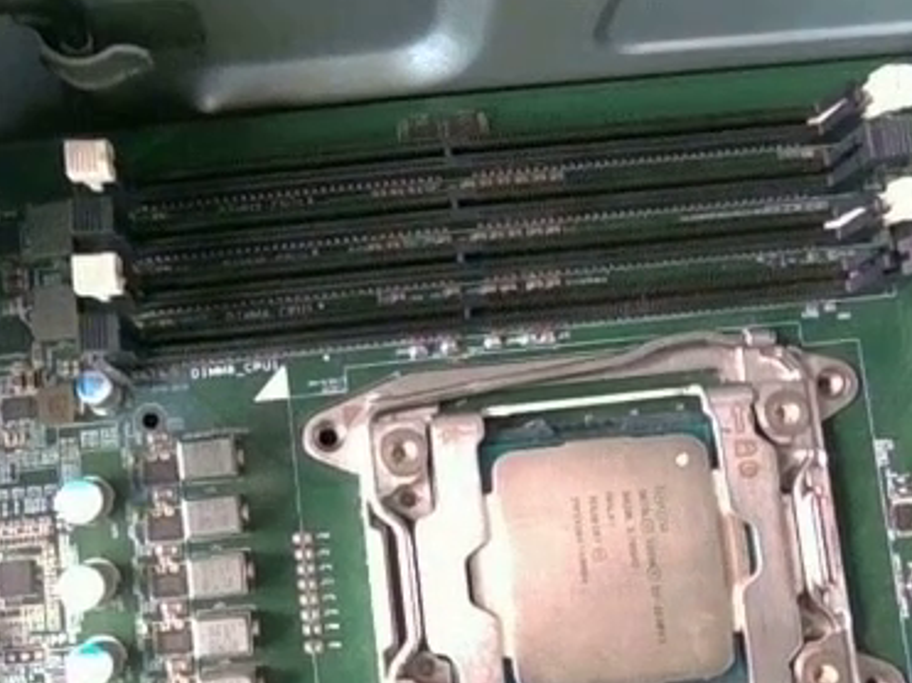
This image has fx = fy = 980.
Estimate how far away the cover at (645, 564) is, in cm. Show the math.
Actual span ≈ 8.3 cm
Edge pixels: (372, 602), (837, 538)
Span in pixels = √((837 − 372)² + (602 − 538)²) = 469 px
Depth = focal length × actual span ÷ span in pixels = 980 × 8.3 ÷ 469 = 17.3 cm
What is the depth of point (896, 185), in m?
0.168
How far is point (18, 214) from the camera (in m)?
0.184
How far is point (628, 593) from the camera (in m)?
0.169
